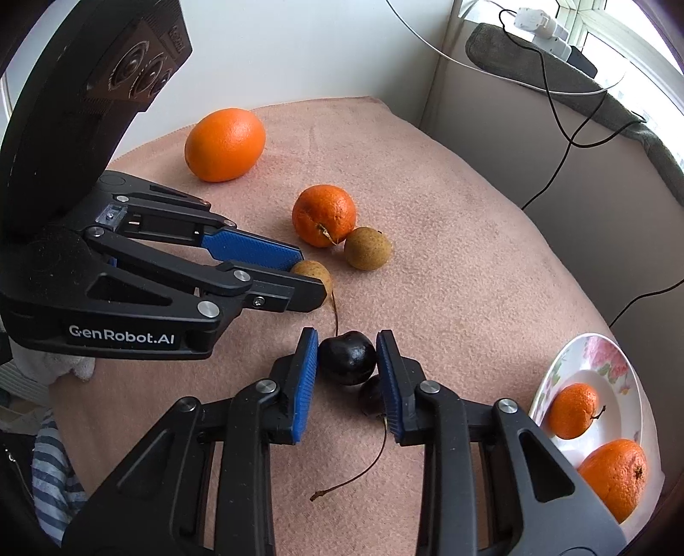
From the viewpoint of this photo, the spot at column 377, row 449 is 10.7 cm away.
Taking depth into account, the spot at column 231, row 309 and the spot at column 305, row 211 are 9.0 cm apart.
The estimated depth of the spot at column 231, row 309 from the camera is 8.4 cm.
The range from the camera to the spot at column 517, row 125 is 28.3 cm.
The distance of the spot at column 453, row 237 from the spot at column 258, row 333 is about 15.5 cm.
